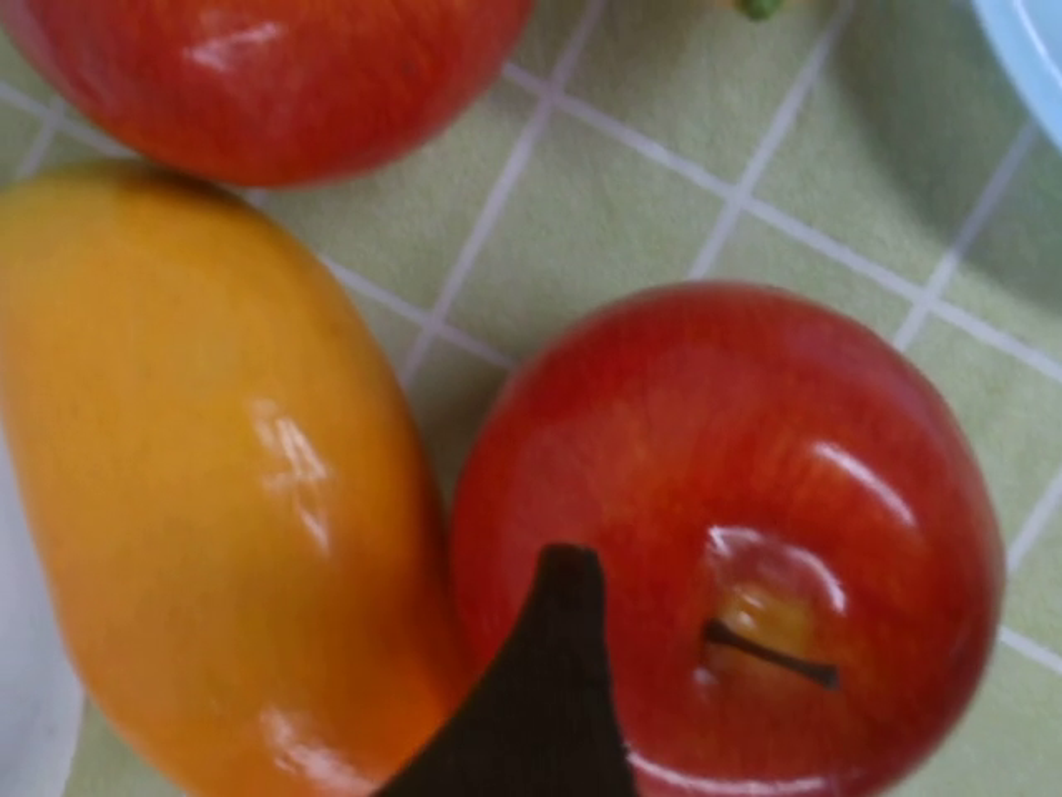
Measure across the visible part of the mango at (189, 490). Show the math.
Actual size ≈ 5.9 cm
Opposite edges: (35, 538), (412, 421)
Apparent size = √((412 - 35)² + (538 - 421)²) = 395 px
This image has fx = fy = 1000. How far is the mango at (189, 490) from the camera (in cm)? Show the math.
Distance from the camera = focal length × actual size / apparent size = 1000 × 5.9 / 395 = 14.9 cm
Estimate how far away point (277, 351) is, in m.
0.148
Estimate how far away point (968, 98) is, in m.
0.179
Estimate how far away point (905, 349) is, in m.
0.187
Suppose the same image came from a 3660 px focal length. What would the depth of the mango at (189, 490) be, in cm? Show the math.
Distance from the camera = focal length × actual size / apparent size = 3660 × 5.9 / 395 = 54.7 cm
